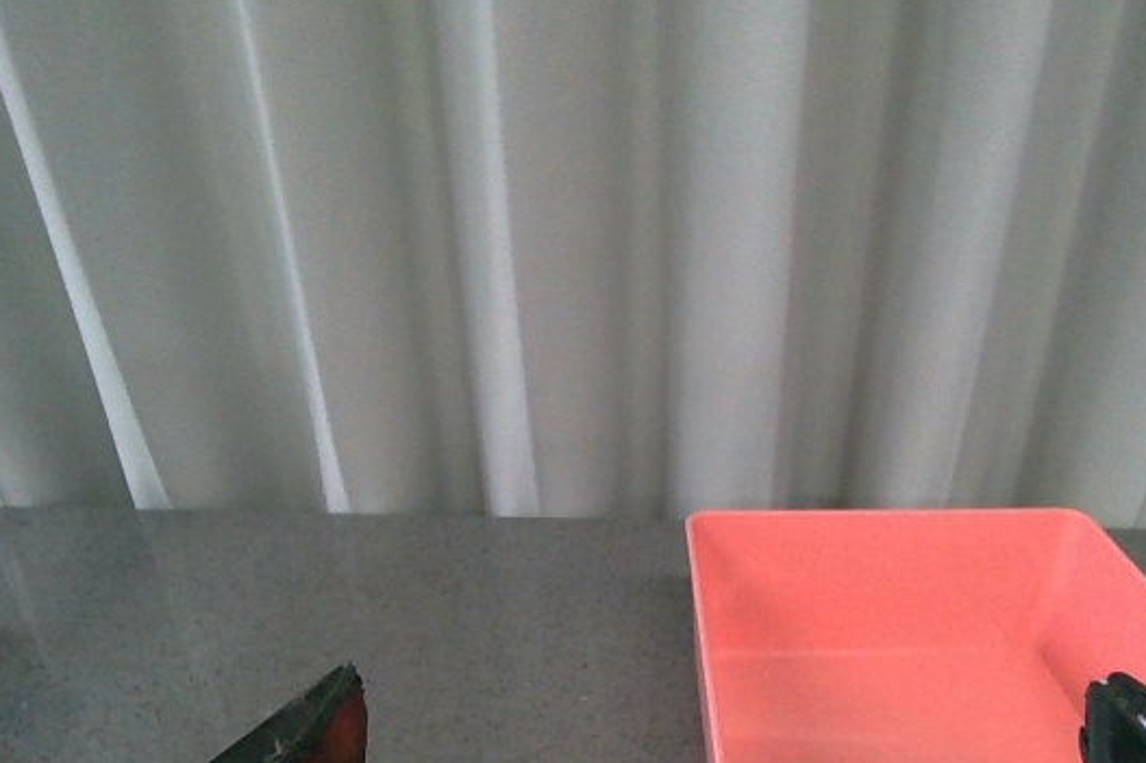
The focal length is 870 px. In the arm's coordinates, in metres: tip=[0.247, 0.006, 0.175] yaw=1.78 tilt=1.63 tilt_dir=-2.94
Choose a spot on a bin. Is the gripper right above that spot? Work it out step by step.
Bin: at (923, 755)
Going straight down, the gripper lands: below the picture
Gap right in the picture ≈ 0.143 m
Gap up in the picture ≈ 0.283 m
Picture right, in the arm's axes = (cos(yaw), sin(yaw)) = (cos(1.78), sin(1.78)) = (-0.208, 0.978)
Picture up, in the arm's axes = (-sin(yaw), cos(yaw)) = (-0.978, -0.208)
Move = gap right × picture right + gap up × picture up = 0.143 × (-0.208, 0.978) + 0.283 × (-0.978, -0.208) = (-0.307, 0.081) m
Goal = tip + move = (0.247, 0.006) + (-0.307, 0.081) = (-0.060, 0.087) m
Distance to move = √((-0.307)² + 0.081²) = 0.318 m
Lined up (within 0.02 m)? 0.318 ≥ 0.02, so no
